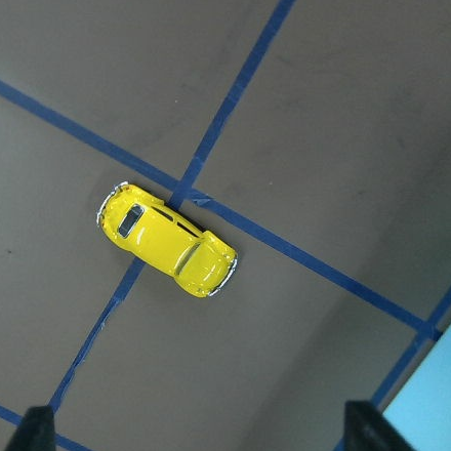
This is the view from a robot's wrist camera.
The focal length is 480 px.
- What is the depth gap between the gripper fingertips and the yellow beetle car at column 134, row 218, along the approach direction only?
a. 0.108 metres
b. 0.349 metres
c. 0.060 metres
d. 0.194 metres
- d
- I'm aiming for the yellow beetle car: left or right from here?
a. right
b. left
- b
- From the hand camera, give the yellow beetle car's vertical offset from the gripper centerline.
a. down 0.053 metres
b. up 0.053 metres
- b
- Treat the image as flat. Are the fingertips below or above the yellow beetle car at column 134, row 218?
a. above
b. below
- b
